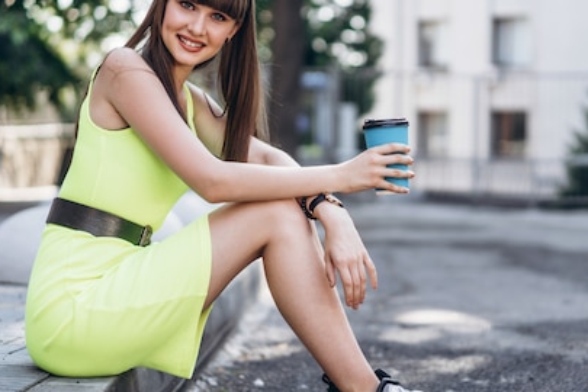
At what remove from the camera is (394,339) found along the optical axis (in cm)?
550

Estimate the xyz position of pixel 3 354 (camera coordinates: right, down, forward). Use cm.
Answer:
(-95, 52, 363)

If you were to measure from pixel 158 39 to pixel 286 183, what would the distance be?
599 millimetres

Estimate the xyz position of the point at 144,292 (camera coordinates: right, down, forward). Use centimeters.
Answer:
(-41, 26, 300)

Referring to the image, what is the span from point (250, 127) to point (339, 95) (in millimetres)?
17003

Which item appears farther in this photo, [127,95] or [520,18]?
[520,18]

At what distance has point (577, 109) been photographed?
21.0 m

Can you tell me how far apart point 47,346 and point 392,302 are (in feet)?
13.3

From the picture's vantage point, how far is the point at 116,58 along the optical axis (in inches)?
126

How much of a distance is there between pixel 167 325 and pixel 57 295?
31 centimetres

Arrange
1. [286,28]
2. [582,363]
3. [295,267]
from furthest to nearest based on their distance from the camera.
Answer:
[286,28] → [582,363] → [295,267]

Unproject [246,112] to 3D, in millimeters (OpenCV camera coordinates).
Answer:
(-154, -269, 3511)

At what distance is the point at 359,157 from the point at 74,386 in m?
1.02

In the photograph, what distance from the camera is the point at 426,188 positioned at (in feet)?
74.1

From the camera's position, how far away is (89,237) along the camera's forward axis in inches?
123

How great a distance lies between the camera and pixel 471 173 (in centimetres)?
2231

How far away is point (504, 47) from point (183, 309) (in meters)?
28.3

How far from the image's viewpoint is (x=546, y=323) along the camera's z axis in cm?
587

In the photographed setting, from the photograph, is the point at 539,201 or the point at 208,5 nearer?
the point at 208,5

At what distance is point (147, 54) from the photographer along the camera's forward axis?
3.30 meters

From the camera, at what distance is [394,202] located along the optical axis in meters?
21.2

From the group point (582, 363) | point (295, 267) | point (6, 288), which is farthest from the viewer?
point (6, 288)

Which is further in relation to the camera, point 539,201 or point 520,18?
point 520,18
